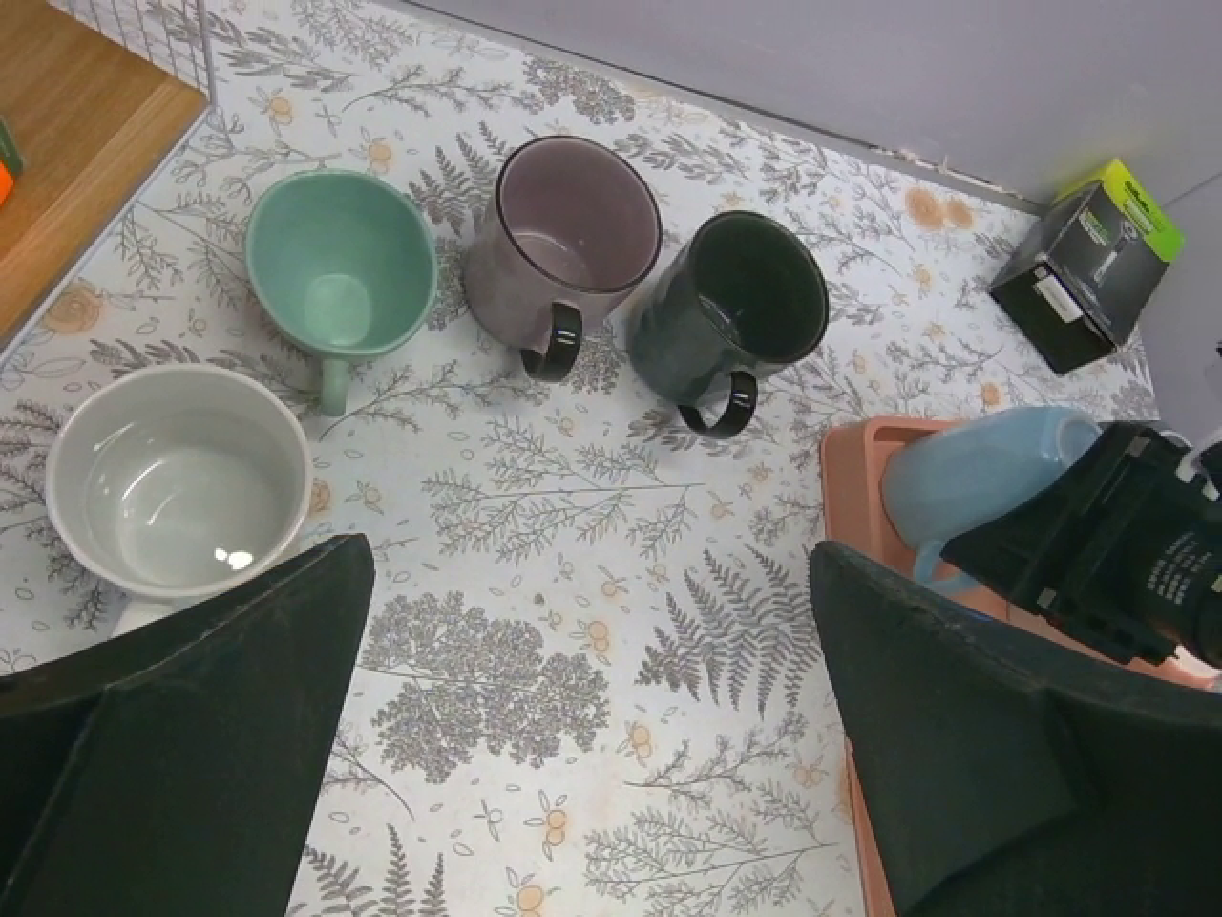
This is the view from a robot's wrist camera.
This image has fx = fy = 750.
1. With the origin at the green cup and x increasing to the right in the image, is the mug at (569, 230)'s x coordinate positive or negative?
Positive.
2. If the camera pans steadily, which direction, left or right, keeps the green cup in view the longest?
Left.
